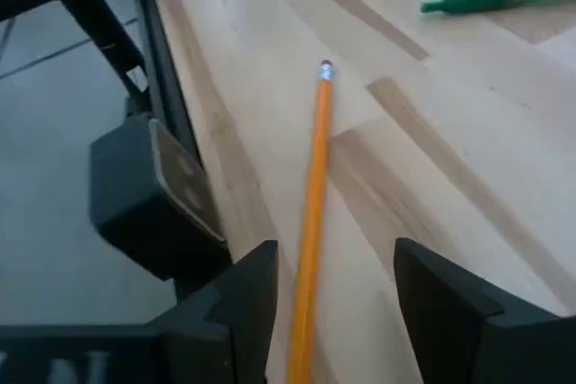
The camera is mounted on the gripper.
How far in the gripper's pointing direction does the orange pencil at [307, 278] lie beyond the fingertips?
2.4 centimeters
